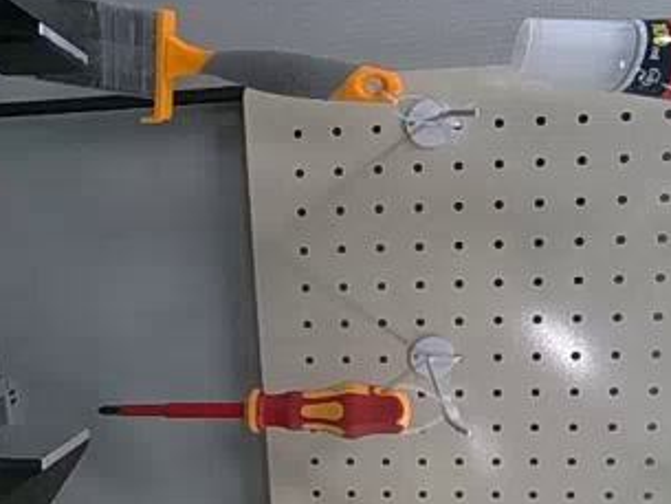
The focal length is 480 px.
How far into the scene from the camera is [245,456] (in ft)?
1.384

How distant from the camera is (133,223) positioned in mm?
397

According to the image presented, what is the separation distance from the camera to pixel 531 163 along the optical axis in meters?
0.344

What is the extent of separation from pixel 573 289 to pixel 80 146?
0.406 metres

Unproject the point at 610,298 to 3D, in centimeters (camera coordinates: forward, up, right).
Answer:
(35.5, -3.4, 20.2)

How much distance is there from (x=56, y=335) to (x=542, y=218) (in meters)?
0.416

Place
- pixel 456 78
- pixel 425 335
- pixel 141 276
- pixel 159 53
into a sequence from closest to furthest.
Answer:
1. pixel 159 53
2. pixel 456 78
3. pixel 425 335
4. pixel 141 276

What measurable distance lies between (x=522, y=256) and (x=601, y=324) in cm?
7.9

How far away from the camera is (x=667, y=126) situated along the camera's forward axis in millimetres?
336

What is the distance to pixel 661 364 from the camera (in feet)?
1.183

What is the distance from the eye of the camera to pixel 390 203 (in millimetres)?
354

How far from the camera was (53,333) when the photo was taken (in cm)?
41.6

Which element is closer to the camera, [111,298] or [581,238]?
[581,238]

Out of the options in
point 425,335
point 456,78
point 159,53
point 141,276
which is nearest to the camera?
point 159,53

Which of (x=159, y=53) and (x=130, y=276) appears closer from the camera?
(x=159, y=53)

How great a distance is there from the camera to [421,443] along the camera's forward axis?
0.380m

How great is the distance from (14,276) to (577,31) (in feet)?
1.499

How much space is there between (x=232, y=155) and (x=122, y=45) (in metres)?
0.132

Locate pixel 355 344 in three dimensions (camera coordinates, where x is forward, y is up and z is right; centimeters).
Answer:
(37.1, -7.2, 1.5)

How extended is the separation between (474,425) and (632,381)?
12.2 cm

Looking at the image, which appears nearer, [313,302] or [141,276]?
[313,302]

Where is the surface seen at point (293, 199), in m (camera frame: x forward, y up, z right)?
(0.358, 0.040, -0.032)

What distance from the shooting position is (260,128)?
352 millimetres
